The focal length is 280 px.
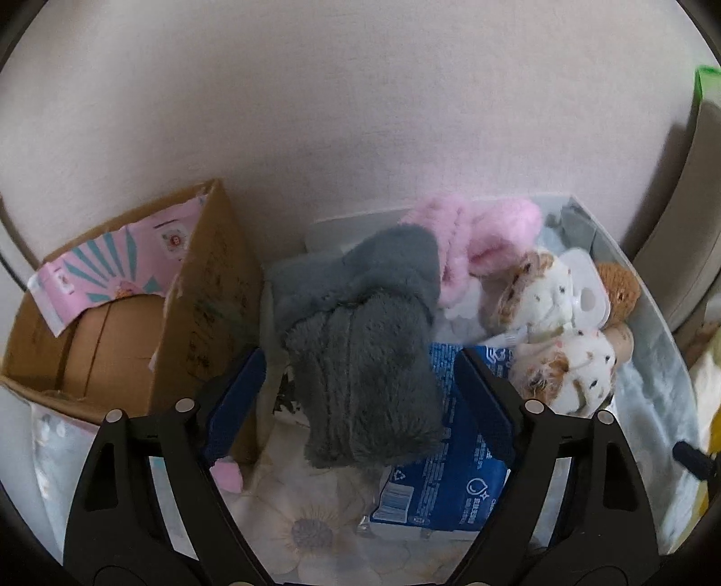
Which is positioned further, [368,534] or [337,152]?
[337,152]

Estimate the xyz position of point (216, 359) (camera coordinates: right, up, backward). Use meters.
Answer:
(-0.095, -0.042, -0.164)

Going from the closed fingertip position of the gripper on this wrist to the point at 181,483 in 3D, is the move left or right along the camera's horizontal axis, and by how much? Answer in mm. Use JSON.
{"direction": "left", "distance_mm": 42}

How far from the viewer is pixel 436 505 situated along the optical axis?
0.425 feet

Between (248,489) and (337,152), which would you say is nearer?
(248,489)

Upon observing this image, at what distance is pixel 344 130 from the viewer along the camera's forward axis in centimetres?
20.6

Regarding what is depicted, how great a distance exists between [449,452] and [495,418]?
0.281ft

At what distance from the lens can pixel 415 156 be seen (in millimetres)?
236

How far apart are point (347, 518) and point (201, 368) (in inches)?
5.21

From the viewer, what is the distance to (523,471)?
2.11 inches

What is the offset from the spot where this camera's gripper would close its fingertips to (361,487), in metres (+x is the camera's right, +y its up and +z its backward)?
(0.002, -0.088, -0.019)

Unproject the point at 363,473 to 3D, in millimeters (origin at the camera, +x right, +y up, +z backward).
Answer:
(3, -116, -155)

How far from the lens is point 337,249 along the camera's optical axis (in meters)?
0.299

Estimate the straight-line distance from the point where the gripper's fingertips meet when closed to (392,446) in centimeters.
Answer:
4.3

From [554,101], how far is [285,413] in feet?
1.276

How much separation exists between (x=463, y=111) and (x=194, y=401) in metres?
0.283

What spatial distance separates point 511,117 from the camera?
0.663 feet

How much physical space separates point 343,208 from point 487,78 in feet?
0.642

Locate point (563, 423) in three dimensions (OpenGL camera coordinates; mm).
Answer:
(68, -43, -67)

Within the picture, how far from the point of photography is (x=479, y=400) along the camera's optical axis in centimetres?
9.6

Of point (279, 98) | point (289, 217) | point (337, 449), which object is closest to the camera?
point (337, 449)

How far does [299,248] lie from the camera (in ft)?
0.978

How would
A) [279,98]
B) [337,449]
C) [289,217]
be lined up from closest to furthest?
1. [337,449]
2. [279,98]
3. [289,217]

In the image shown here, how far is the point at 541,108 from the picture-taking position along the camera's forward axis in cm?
18.9

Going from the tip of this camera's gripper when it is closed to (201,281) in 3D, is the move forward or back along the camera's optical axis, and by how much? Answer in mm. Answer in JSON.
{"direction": "forward", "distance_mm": 30}

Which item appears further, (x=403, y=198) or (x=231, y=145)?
(x=403, y=198)

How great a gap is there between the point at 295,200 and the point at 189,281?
140 mm
